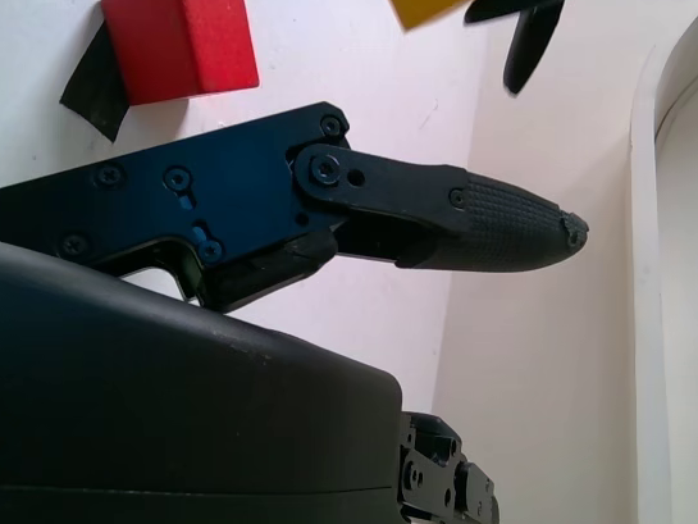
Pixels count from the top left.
What's the distance to the spot at (290,425) from the camera position, in inches? Leave out the unit.
Answer:
2.9
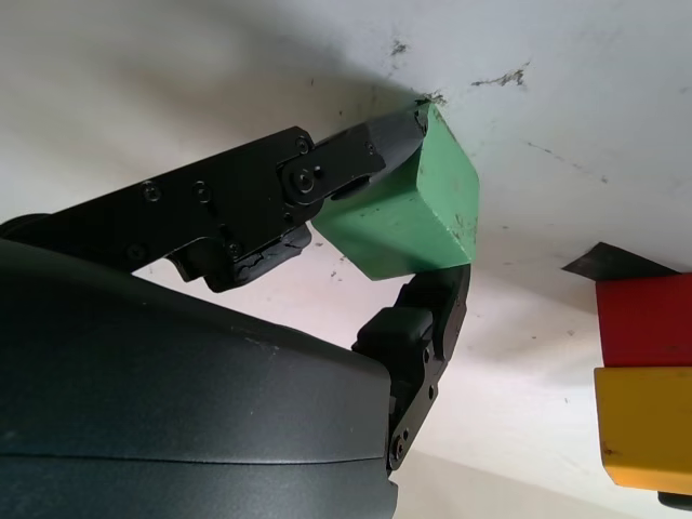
What's the distance to the spot at (138,155) from the camera position, in inches? Leave out the unit.
Answer:
8.4
